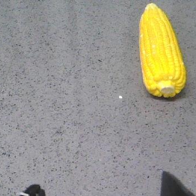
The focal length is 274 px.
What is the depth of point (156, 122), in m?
0.331
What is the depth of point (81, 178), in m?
0.287
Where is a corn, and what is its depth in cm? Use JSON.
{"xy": [162, 50], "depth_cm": 33.9}
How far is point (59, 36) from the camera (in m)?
0.427
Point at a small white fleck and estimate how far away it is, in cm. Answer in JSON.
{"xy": [120, 97], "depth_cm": 35.4}
